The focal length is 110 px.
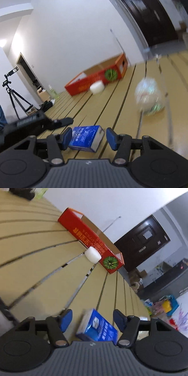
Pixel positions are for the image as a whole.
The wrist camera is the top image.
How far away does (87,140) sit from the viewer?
0.18 meters

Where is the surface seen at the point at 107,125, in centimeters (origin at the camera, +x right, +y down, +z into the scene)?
(3.2, 7.2, 24.0)

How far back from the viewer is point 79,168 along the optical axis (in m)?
0.05

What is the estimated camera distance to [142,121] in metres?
0.19

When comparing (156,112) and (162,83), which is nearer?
(156,112)

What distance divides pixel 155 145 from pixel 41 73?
330.5 cm

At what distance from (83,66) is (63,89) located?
102.8 cm

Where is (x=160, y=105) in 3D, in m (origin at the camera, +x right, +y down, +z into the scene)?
(0.127, 0.019, 0.175)

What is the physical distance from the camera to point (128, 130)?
19.3 cm

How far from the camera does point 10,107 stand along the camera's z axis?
118.5 centimetres

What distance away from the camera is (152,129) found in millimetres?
161

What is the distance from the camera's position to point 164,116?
0.17 meters

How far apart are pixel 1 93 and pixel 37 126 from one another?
154.7 cm

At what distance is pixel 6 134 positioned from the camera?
4.43 inches

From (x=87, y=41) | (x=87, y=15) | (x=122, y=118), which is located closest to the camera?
(x=122, y=118)

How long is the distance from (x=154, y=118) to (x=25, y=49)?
11.747 feet

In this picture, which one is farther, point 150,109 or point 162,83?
point 162,83

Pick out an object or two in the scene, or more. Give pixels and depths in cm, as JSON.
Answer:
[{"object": "small tub", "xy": [97, 87], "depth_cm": 44.8}, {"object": "tissue pack", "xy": [87, 138], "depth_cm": 19.0}, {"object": "crumpled bag", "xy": [149, 96], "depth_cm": 17.3}, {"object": "carton", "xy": [97, 78], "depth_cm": 48.1}, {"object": "bench", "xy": [118, 115], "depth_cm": 25.2}]
